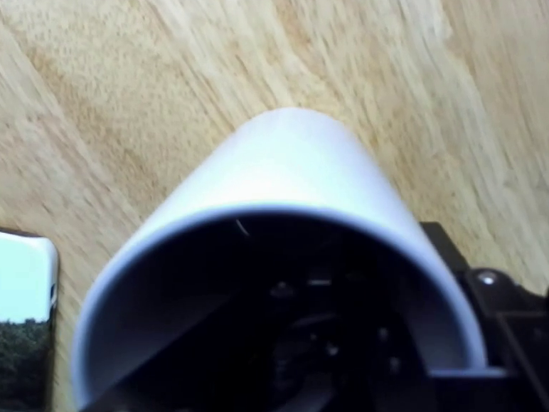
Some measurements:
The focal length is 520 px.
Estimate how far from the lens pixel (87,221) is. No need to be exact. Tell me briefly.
The distance between the lens and pixel (87,221) is 240 mm.
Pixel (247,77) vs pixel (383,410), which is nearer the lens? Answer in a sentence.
In this photo, of pixel (247,77) and pixel (383,410), the one closer to the camera is pixel (383,410).
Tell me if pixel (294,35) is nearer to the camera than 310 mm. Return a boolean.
true
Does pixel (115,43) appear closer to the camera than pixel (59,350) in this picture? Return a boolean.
true
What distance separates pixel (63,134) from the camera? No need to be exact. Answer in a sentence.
Relative to the camera, pixel (63,134) sits at a depth of 226 mm.
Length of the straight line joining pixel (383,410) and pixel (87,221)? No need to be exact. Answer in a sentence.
The segment joining pixel (383,410) and pixel (87,221) has a length of 194 mm.
